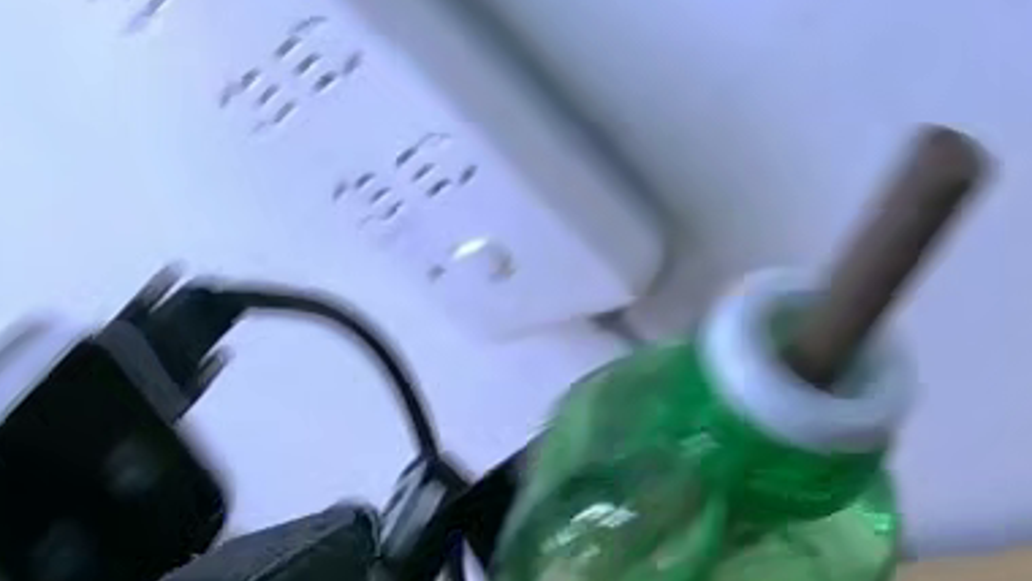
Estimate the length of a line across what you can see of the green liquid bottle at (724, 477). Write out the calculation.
Actual size: about 4.5 cm
Opposite edges: (530, 464), (893, 490)
Size in the image = sqrt((893 - 530)^2 + (490 - 464)^2) = 364 px
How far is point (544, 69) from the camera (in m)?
0.301
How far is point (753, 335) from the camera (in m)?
0.108
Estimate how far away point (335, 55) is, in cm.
28.0
